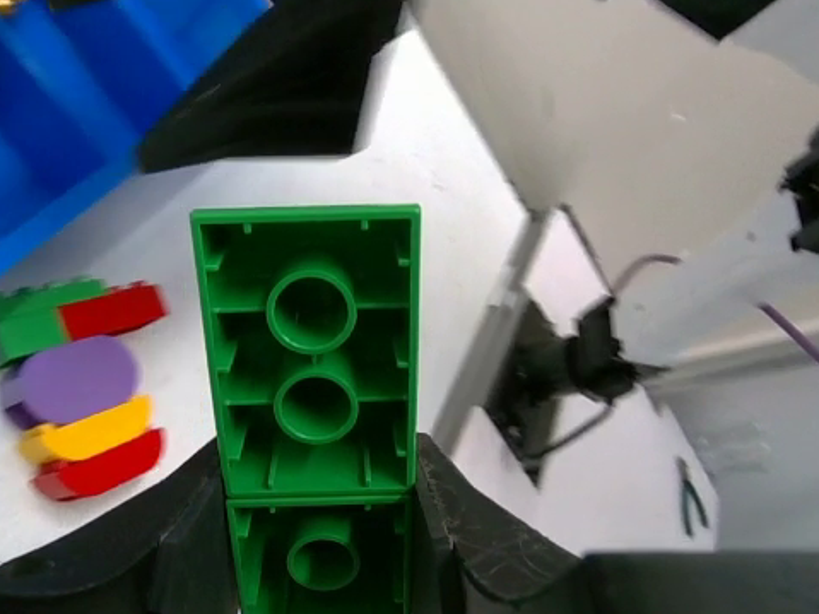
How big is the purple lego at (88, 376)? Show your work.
True size ≈ 6.7 cm
Opposite edges: (4, 405), (135, 361)
Size in pixels = √((135 - 4)² + (405 - 361)²) = 138 px
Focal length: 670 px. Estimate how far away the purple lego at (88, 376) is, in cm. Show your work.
Depth = focal length × true size / size in pixels = 670 × 6.7 / 138 = 32.5 cm
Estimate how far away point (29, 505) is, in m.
0.337
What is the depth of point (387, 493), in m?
0.120
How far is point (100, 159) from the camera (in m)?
0.344
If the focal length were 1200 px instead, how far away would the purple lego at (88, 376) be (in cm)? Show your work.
Depth = focal length × true size / size in pixels = 1200 × 6.7 / 138 = 58.3 cm
